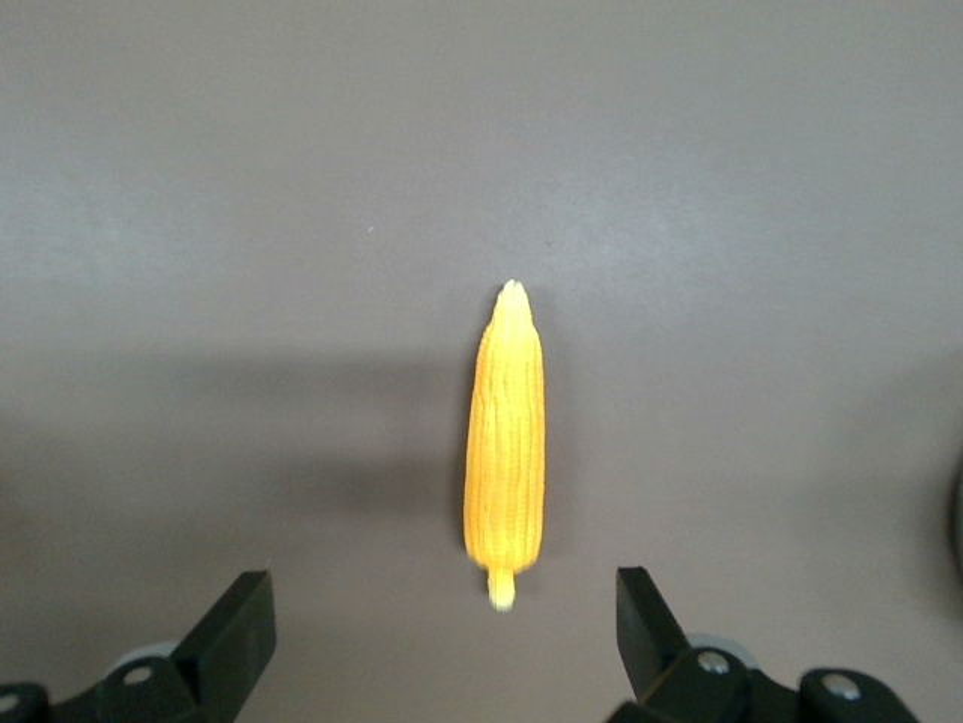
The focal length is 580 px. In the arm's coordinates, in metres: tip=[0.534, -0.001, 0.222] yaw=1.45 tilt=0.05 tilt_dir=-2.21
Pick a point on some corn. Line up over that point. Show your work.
Corn: pixel (507, 430)
Where the gripper would land: (476, 437)
Gap right in the picture ~ 0.019 m
Gap up in the picture ~ 0.005 m
Picture right, in the arm's axes = (cos(yaw), sin(yaw)) = (cos(1.45), sin(1.45)) = (0.121, 0.993)
Picture up, in the arm's axes = (-sin(yaw), cos(yaw)) = (-0.993, 0.121)
Move = gap right * picture right + gap up * picture up = 0.019 * (0.121, 0.993) + 0.005 * (-0.993, 0.121) = (-0.003, 0.019) m
Goal = tip + move = (0.534, -0.001) + (-0.003, 0.019) = (0.531, 0.018) m
Length of the move = sqrt((-0.003)**2 + 0.019**2) = 0.019 m
Lined up before moving (within 0.02 m)? 0.019 < 0.02, so yes
